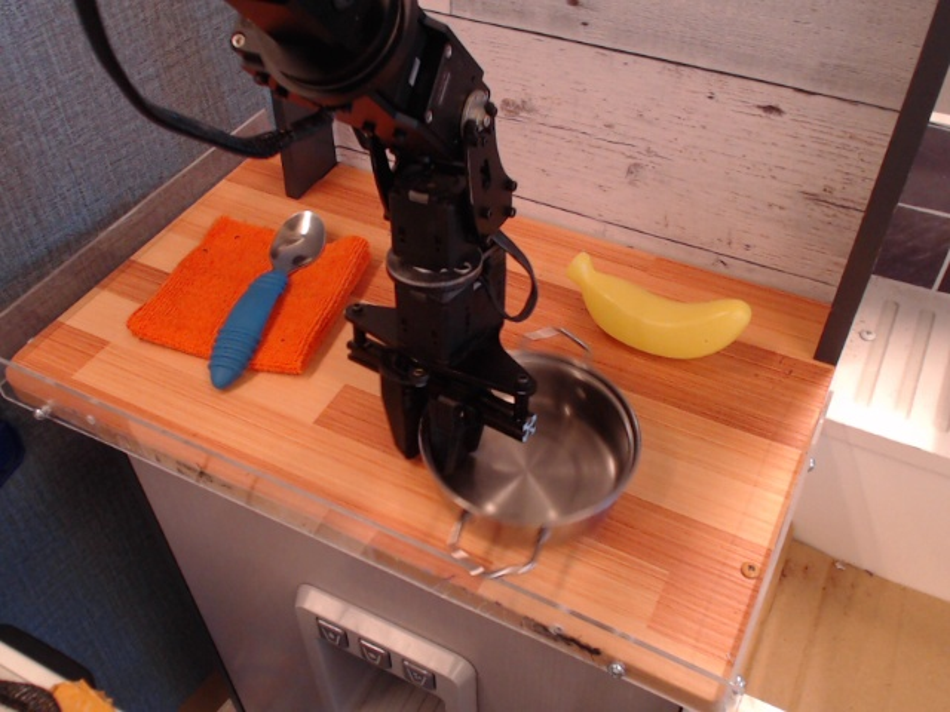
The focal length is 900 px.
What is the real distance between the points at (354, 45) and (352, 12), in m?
0.009
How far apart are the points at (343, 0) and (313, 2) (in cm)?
1.4
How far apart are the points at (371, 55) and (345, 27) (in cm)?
1.3
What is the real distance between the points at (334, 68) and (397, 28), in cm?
2.1
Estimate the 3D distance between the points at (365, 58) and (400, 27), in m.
0.013
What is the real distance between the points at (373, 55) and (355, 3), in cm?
1.5
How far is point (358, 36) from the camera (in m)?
0.246
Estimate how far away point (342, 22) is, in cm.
23.7
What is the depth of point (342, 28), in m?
0.238
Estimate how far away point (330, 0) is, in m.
0.229
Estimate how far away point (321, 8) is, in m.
0.227
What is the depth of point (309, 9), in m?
0.222
